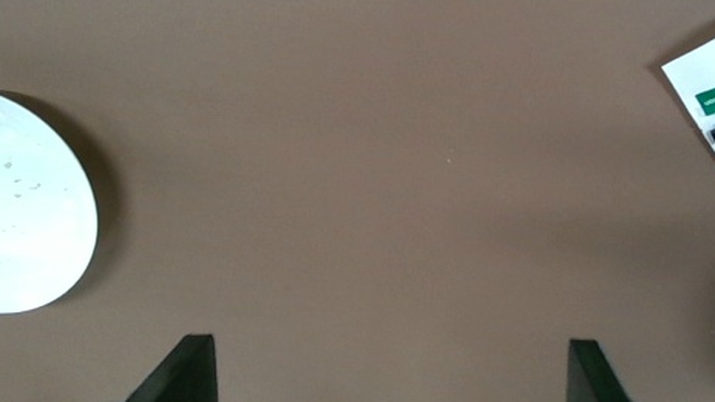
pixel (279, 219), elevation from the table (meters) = 0.000
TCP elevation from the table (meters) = 0.391
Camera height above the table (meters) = 0.534
